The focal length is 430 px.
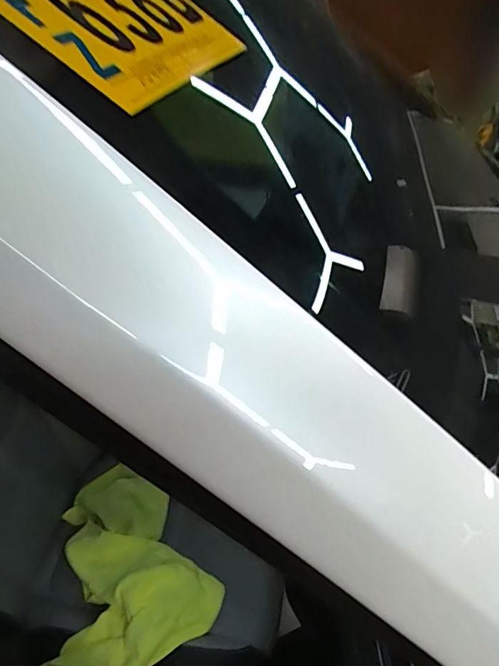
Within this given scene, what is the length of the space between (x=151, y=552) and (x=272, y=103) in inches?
66.13

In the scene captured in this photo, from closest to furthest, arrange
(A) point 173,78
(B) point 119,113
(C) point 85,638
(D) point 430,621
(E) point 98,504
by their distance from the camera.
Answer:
(D) point 430,621
(B) point 119,113
(A) point 173,78
(C) point 85,638
(E) point 98,504

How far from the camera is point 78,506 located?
2.948 feet

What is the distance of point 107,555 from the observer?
30.60 inches

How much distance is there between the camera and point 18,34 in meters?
0.20

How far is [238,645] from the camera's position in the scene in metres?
0.65

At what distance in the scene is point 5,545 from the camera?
747mm

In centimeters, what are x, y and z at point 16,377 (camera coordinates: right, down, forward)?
(-41.9, 8.9, 78.3)

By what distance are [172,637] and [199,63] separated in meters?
0.74

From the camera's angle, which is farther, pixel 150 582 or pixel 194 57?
pixel 150 582

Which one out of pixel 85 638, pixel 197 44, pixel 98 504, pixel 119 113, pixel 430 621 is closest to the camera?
pixel 430 621

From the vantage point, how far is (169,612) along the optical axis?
0.65 metres

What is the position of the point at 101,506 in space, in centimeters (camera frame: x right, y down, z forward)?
(-32.1, 38.5, 89.4)

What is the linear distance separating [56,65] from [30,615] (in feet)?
2.88

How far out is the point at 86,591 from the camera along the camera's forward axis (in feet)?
2.40

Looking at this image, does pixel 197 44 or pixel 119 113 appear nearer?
pixel 119 113

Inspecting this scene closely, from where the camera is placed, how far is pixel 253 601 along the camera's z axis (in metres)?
0.74

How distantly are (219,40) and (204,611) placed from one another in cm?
74.4

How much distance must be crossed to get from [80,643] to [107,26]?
2.581 ft

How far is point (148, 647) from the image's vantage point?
60.9cm

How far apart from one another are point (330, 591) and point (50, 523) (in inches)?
24.59

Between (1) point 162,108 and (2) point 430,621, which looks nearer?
(2) point 430,621

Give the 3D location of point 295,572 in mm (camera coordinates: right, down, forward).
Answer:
(108, 561, 927)
